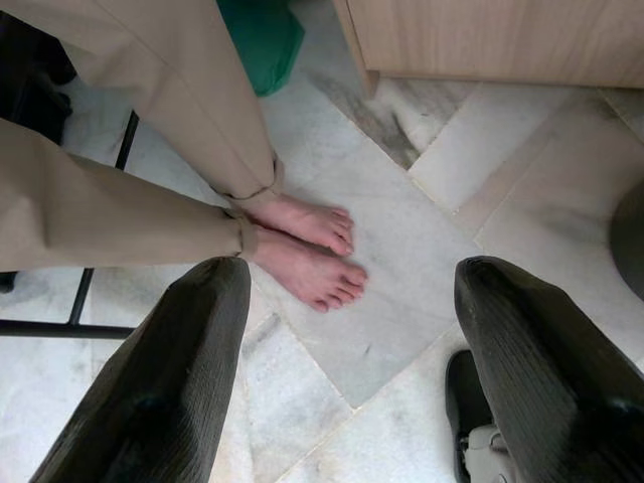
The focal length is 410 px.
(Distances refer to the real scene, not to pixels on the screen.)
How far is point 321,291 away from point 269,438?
10.04 inches

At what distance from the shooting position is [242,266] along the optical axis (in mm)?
97

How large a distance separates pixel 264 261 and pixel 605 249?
0.511 m

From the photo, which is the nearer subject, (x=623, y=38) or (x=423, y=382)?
(x=623, y=38)

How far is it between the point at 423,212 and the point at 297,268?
225mm

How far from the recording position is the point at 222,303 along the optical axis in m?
0.076

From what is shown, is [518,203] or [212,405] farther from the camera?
[518,203]

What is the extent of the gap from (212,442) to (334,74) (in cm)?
76.3

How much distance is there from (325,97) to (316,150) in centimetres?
10.6

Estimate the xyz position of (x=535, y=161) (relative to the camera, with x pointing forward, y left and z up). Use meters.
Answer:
(0.629, -0.333, 0.121)

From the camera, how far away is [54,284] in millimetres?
842

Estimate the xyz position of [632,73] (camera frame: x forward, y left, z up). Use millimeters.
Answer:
(508, -393, 209)

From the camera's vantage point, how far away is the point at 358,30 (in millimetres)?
548

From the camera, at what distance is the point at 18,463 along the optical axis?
2.584 feet

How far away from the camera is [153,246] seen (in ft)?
1.424

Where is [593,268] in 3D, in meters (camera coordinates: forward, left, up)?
(0.581, -0.393, -0.043)

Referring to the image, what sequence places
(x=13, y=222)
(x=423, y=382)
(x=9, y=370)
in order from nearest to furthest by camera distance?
1. (x=13, y=222)
2. (x=423, y=382)
3. (x=9, y=370)

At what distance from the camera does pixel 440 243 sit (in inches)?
25.37

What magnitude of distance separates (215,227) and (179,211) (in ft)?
0.220

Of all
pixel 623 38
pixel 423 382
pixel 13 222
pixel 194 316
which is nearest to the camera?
pixel 194 316

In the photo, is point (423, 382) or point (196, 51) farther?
point (423, 382)

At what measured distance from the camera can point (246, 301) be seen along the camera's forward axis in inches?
4.02

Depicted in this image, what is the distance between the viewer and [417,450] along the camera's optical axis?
0.590 m
